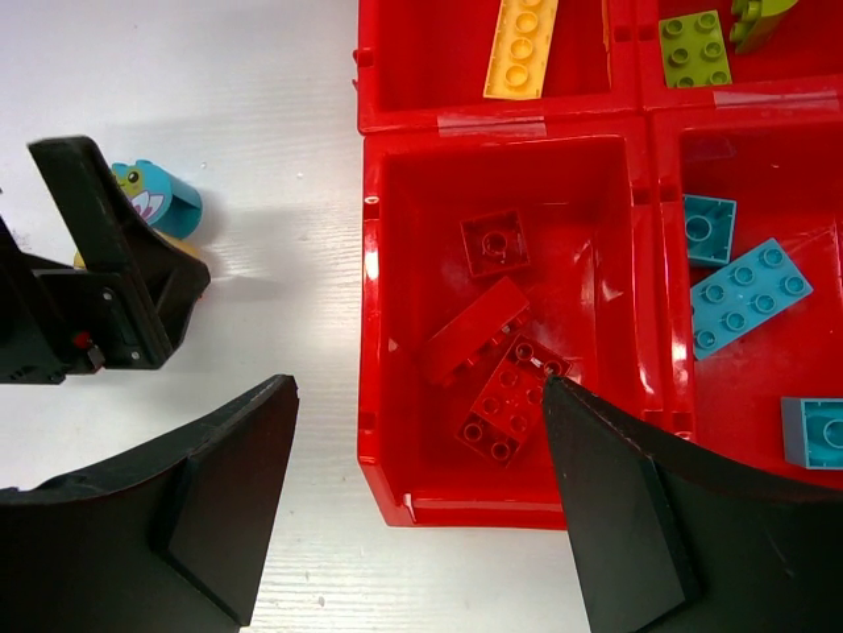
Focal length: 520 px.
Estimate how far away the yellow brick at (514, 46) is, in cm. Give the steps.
Real span ≈ 3.1 cm
Edges: (494, 43), (548, 53)
Span in pixels = sqrt((548 - 494)^2 + (53 - 43)^2) = 55 px
Depth = focal length * real span / span in pixels = 520 * 3.1 / 55 = 29.3 cm
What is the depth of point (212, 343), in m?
0.312
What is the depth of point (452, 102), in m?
0.303
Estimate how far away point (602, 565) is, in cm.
10.1
